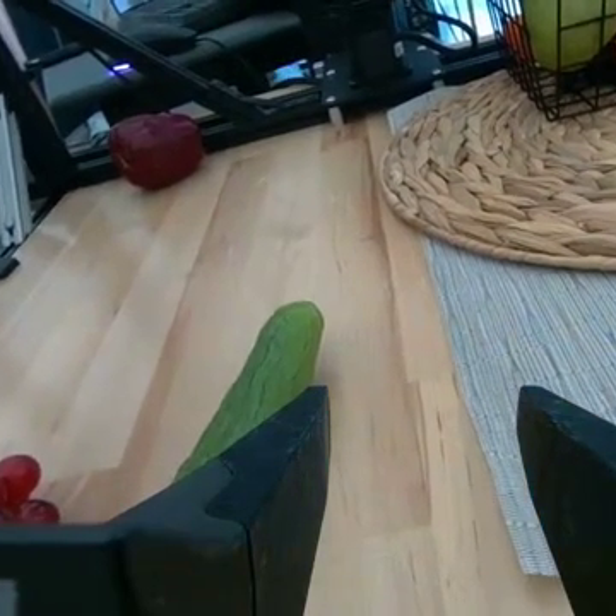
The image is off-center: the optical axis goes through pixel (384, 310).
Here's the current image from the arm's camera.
1. Determine where the cucumber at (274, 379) lies with respect to the gripper's fingertips, reporting x, y, z in millimeters with camera axes x right, y down, z forward.
(-54, 10, 123)
